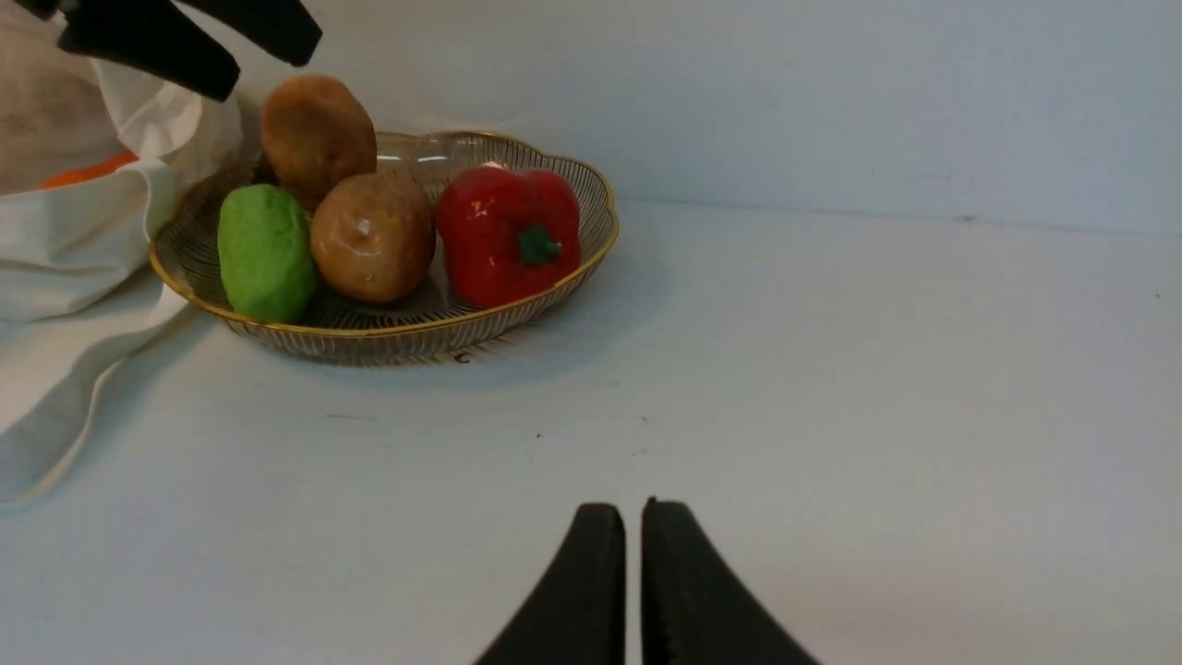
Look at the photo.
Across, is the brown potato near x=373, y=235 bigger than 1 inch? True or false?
true
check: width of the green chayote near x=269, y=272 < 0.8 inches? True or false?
false
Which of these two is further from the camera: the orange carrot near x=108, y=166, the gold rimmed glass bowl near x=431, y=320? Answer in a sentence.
Seen from the camera, of the orange carrot near x=108, y=166 and the gold rimmed glass bowl near x=431, y=320 the further one is the orange carrot.
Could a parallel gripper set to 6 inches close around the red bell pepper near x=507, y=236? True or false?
true
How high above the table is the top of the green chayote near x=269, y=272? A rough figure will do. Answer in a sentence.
The top of the green chayote near x=269, y=272 is 2 inches above the table.
